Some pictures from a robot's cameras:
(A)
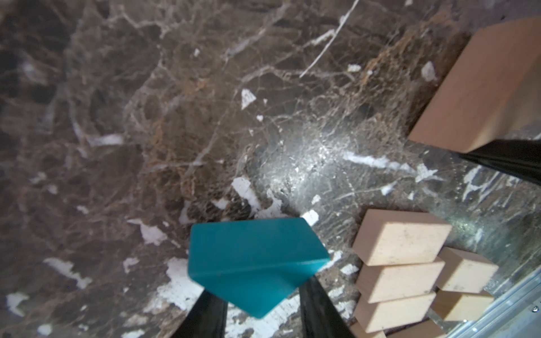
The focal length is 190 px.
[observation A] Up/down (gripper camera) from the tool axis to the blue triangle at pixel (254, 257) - Up
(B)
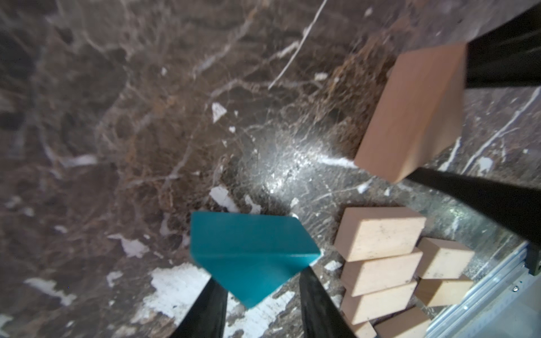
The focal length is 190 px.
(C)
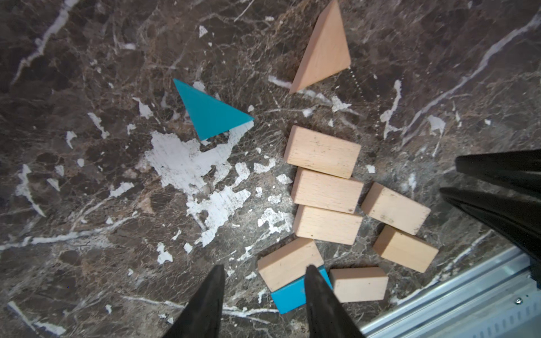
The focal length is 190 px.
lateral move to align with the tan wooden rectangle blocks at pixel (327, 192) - Right by 5.6 cm
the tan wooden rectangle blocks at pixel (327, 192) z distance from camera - 16.8 cm
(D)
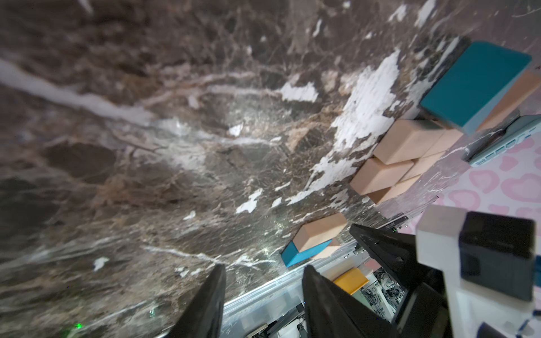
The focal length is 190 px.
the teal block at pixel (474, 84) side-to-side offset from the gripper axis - Right by 12.9 cm
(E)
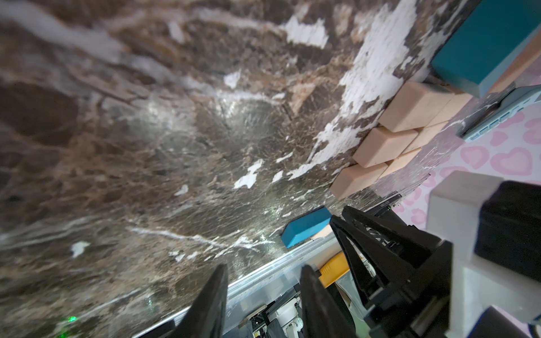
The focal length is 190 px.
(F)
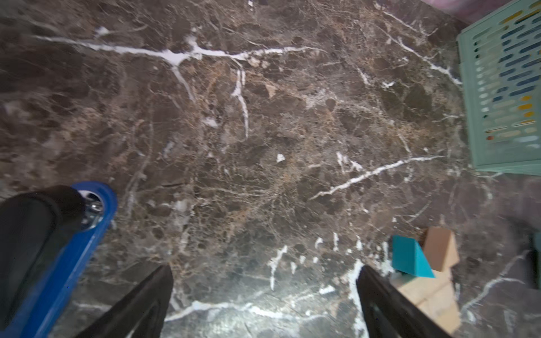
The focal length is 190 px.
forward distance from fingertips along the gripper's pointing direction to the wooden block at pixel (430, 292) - 9.9 cm
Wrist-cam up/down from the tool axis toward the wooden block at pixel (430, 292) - Down
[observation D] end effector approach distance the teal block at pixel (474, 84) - 6.3 cm
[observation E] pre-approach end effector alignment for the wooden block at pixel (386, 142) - Right by 9.2 cm / up by 4.0 cm
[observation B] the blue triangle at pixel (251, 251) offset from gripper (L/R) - Left by 0.5 cm
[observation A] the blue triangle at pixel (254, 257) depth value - 7.3 cm
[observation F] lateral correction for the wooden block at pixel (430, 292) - Right
